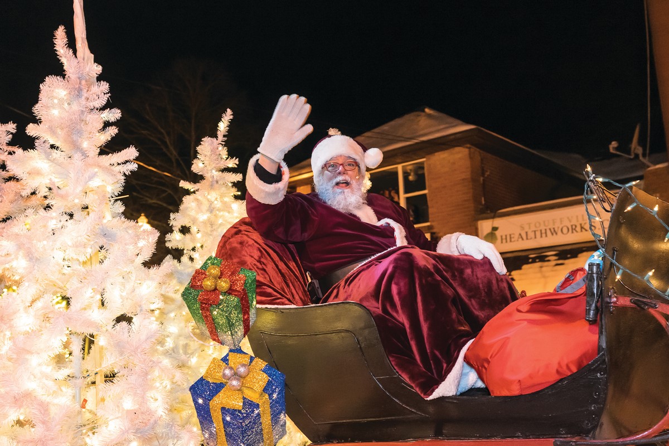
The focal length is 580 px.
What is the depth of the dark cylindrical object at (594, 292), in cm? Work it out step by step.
Opposite edges: (594, 262), (592, 324)
True span ≈ 21.9 cm
Span in the image = √((594 − 592)² + (324 − 262)²) = 62 px
Distance from the camera = focal length × true span / span in the image = 580 × 21.9 / 62 = 204.9 cm
